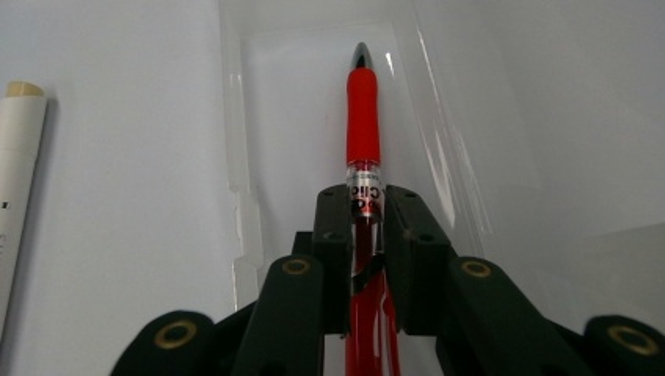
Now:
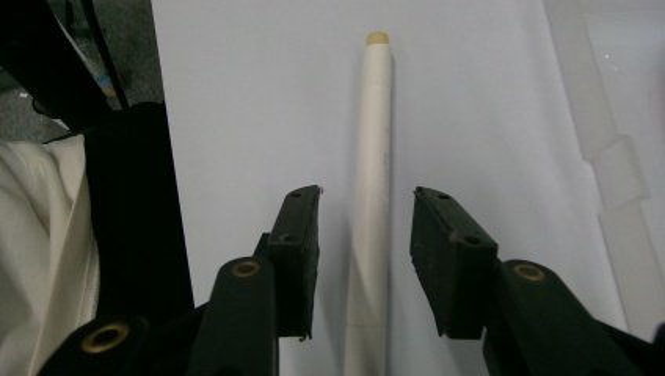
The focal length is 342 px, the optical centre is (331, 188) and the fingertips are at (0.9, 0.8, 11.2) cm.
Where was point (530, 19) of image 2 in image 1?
[215, 44]
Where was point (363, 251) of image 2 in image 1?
out of view
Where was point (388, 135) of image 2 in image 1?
[11, 210]
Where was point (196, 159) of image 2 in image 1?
out of view
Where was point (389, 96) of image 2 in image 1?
[27, 159]
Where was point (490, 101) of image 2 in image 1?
[158, 146]
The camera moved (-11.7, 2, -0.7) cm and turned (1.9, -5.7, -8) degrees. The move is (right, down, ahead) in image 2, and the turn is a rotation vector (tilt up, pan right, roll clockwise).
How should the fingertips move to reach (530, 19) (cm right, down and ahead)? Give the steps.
Same point in image 1: (215, 44)
Lens distortion: small
With the camera's turn undone = (215, 44) rotated by (-1.9, 5.7, 8) degrees = (272, 49)
Disparity in x = 272 − 530 = -258 px
Pixels from centre = 272 − 331 = -59 px
Depth = (focal length × move right − pixels from centre × move ahead) / disparity = (342 × (-11.7) − (-59) × (-0.7)) / (-258) = (-4001.4 − 41.3) / (-258) = -4042.7 / (-258) = 15.7 cm
Right of the camera ≈ 9.3 cm
Down from the camera ≈ -7.9 cm
Offset = (right, down, depth) − fingertips = (9.3, -7.9, 15.7) − (0.9, 0.8, 11.2) = (8.4, -8.7, 4.5) cm
Between the fingers? no
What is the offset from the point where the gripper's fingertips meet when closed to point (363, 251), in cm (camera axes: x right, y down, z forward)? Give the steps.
Same point in image 1: out of view, so can't triangulate
Estimated depth ≈ 11.8 cm
Right of the camera = (x − centre x) × depth / focal length = (363 − 331) × 11.8 / 342 = 1.1 cm
Down from the camera = (y − centre y) × depth / focal length = (251 − 188) × 11.8 / 342 = 2.2 cm
Offset = (right, down, depth) − fingertips = (1.1, 2.2, 11.8) − (0.9, 0.8, 11.2) = (0.2, 1.4, 0.6) cm
Between the fingers? maybe
